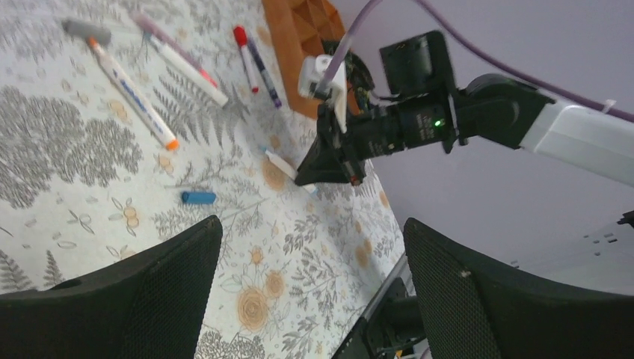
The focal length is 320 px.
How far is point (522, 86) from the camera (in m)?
0.310
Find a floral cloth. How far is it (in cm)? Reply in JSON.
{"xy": [93, 182], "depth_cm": 23.8}
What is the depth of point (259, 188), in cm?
38.9
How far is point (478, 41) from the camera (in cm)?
67.9
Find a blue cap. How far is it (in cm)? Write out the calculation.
Position in the image: (192, 197)
Edge pixels: (182, 197), (215, 197)
Size in pixels = 215 − 182 = 33 px
Physical size ≈ 3.2 cm
Depth = focal length × physical size ÷ size in pixels = 320 × 3.2 ÷ 33 = 31.0 cm
